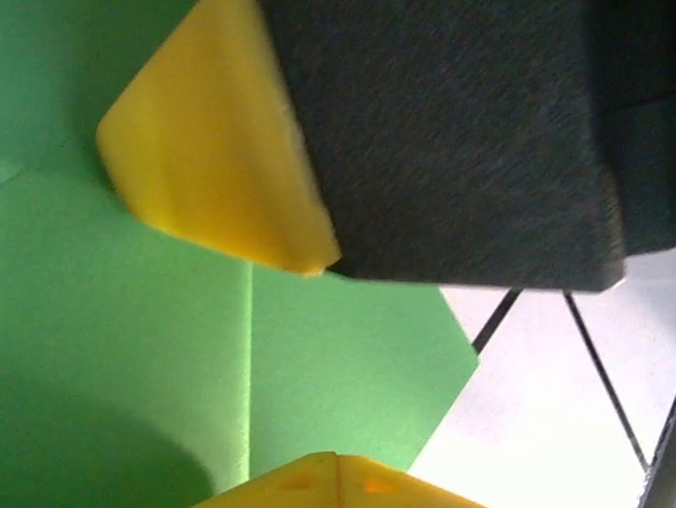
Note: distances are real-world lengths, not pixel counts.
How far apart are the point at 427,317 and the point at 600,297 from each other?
0.085m

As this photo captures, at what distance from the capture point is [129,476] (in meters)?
0.084

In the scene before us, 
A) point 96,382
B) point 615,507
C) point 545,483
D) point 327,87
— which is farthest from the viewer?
point 615,507

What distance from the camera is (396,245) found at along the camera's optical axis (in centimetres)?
6.6

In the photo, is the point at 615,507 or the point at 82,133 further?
the point at 615,507

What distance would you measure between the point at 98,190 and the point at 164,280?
0.058 ft

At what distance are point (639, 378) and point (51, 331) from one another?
195 millimetres

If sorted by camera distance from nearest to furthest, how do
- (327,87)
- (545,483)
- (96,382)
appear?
(327,87)
(96,382)
(545,483)

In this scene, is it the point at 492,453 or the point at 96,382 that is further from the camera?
the point at 492,453

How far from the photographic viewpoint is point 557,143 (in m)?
0.061

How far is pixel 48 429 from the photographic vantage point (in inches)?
3.07

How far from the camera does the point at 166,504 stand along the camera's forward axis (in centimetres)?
8.7

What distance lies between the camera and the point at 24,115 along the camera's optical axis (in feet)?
0.265

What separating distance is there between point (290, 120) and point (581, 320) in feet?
0.483

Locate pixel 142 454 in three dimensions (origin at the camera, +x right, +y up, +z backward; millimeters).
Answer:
(-31, -32, -86)

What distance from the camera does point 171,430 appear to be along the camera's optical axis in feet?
0.293

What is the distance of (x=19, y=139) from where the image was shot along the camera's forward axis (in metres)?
0.080

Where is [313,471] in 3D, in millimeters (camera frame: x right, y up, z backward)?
(-4, -32, -82)

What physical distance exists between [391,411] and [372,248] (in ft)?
0.219

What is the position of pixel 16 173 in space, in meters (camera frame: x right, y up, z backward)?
(-0.046, 0.012, -0.079)

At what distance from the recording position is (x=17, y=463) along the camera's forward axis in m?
0.075

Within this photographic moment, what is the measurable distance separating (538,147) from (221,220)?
39 millimetres

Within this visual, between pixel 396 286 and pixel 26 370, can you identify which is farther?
pixel 396 286
